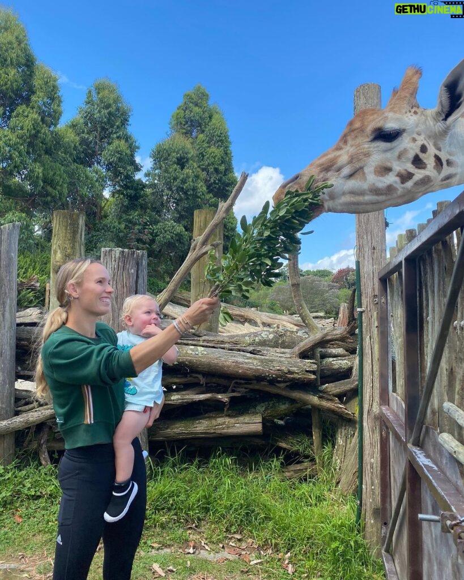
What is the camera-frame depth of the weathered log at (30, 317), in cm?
526.6
